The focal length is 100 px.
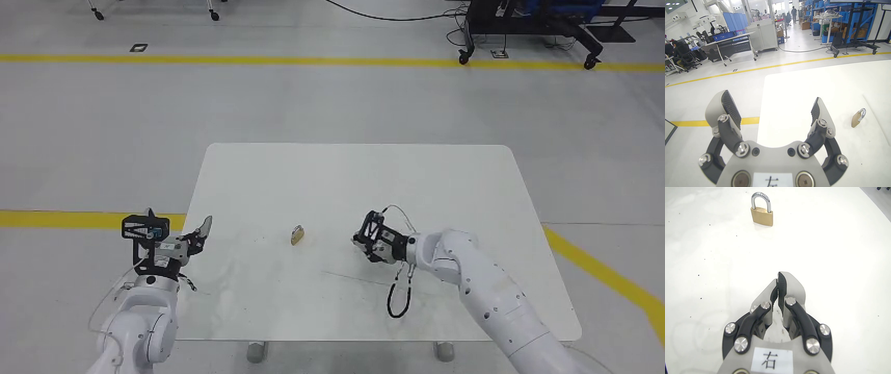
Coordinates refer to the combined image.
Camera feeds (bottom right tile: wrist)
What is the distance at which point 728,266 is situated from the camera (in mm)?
179

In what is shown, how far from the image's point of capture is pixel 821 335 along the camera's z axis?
66 mm

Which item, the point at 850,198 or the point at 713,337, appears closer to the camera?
the point at 713,337

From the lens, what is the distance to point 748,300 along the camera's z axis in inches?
6.36

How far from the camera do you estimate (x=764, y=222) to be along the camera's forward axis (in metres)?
0.202

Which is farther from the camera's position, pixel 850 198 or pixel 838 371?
pixel 850 198

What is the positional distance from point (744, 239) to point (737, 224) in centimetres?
4.6

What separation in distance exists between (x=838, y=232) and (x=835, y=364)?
0.795ft

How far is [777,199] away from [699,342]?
0.334 meters

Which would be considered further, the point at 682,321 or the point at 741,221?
the point at 741,221

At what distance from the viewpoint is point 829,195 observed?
0.805 feet

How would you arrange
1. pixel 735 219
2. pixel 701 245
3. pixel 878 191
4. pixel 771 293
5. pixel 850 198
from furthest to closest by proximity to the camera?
pixel 878 191 → pixel 850 198 → pixel 735 219 → pixel 701 245 → pixel 771 293

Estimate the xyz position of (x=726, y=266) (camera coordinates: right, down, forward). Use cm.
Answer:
(-9.5, -2.6, 17.8)

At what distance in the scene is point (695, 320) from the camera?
5.97 inches

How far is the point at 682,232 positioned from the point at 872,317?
16.44 inches

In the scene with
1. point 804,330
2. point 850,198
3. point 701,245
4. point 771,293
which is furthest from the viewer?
point 850,198

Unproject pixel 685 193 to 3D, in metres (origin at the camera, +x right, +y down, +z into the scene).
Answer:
(-0.267, -0.250, 0.237)

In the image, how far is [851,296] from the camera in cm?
17.1

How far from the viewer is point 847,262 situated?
7.47 inches

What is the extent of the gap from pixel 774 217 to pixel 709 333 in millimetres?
257

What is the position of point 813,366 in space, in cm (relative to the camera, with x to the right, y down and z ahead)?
(1.9, 4.4, 5.0)

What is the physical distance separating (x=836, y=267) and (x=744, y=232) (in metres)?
0.198

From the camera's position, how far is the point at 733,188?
24.1 cm
